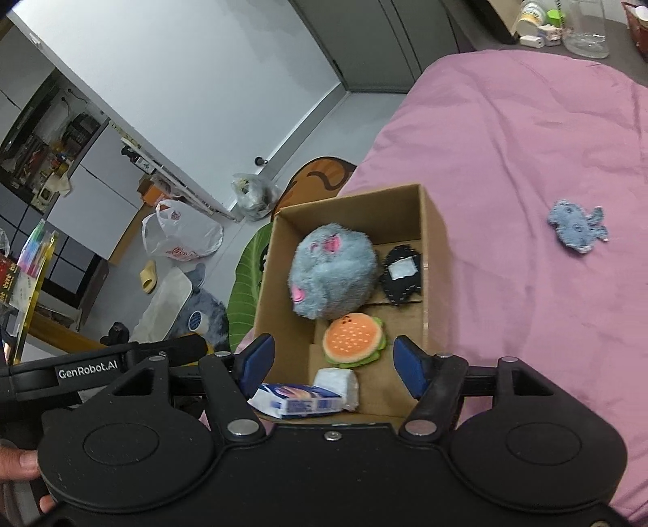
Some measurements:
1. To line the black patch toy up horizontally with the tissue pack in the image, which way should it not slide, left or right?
right
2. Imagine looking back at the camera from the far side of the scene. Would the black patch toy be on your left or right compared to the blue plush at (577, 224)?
right
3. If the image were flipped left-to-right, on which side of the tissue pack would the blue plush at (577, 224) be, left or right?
left
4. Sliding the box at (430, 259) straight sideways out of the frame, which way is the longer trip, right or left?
left
